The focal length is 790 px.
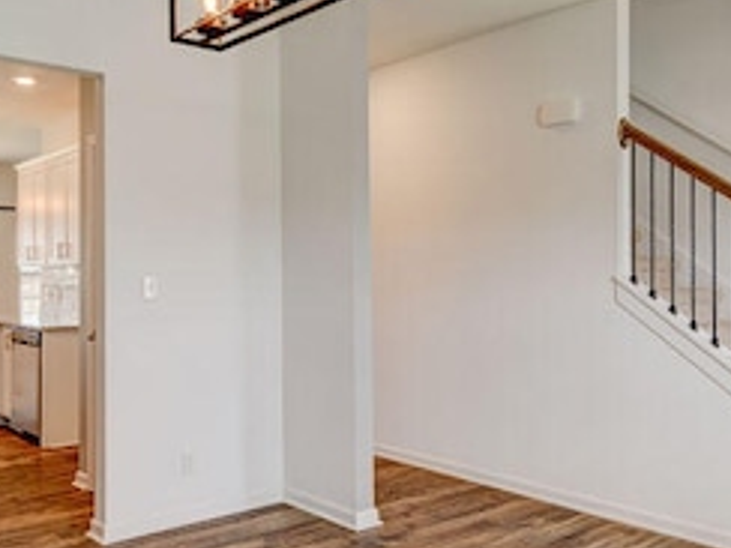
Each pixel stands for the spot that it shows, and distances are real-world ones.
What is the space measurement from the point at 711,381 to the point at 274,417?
7.16 feet

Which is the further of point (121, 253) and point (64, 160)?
point (64, 160)

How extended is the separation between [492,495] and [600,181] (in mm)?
1856

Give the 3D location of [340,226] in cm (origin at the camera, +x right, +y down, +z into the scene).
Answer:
(-15, -25, 407)

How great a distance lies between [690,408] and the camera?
13.1 ft

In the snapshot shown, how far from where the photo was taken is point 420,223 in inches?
207

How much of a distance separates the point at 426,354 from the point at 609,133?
1785 mm

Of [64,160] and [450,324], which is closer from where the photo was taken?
[450,324]

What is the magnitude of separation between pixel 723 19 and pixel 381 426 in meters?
3.29

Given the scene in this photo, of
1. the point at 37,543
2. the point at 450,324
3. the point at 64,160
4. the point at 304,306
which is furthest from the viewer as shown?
the point at 64,160

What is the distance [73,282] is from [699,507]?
15.1 feet

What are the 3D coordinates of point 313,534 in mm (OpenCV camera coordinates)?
(-276, 1263, 3859)

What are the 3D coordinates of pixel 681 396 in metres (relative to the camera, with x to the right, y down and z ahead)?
(1.50, 0.59, 4.03)

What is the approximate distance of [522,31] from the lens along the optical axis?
468cm

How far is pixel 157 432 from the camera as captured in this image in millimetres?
3841

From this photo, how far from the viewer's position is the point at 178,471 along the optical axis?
12.8 feet

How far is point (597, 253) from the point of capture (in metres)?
4.37

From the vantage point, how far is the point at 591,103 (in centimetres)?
438

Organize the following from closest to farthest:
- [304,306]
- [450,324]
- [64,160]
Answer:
1. [304,306]
2. [450,324]
3. [64,160]

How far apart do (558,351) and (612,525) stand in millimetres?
927

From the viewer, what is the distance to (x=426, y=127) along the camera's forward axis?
17.2 ft

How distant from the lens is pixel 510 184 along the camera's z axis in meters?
4.75
